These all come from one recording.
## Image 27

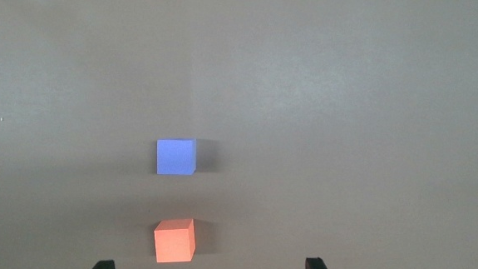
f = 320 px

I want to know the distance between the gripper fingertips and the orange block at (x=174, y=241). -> ~43.2 cm.
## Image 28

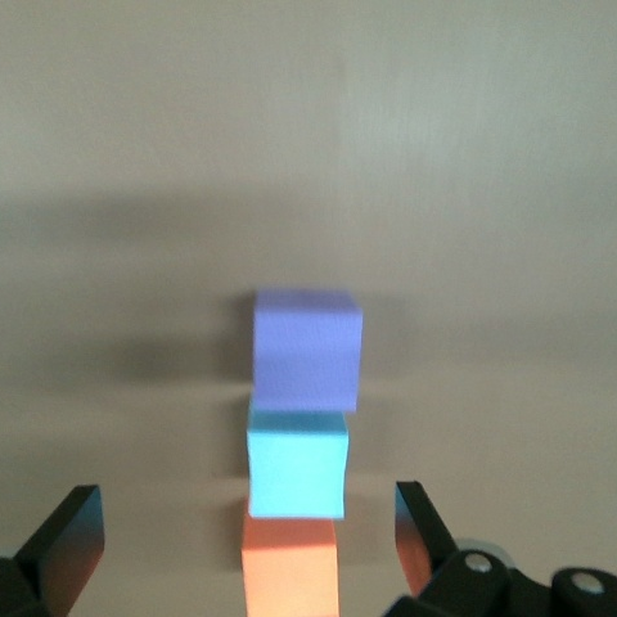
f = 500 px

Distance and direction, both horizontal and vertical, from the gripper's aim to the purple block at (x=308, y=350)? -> Right by 2.6 cm, up by 2.4 cm.
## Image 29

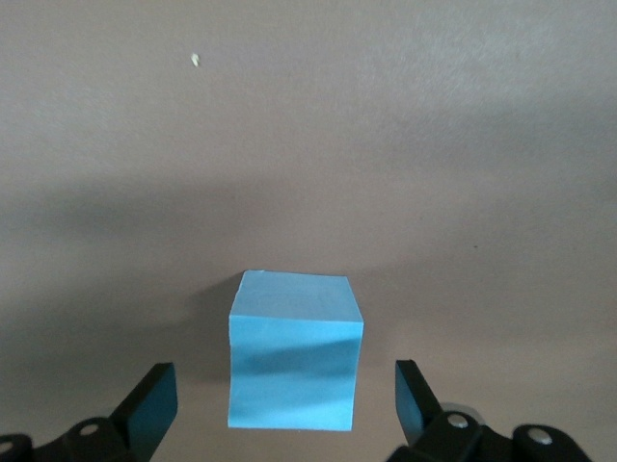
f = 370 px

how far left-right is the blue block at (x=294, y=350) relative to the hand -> Right by 0.4 cm.
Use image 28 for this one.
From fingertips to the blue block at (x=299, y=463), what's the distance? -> ~14.9 cm.
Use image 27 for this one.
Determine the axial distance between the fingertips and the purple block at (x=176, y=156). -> ~39.2 cm.
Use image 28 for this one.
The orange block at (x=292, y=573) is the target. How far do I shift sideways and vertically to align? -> Right by 1.9 cm, down by 13.4 cm.
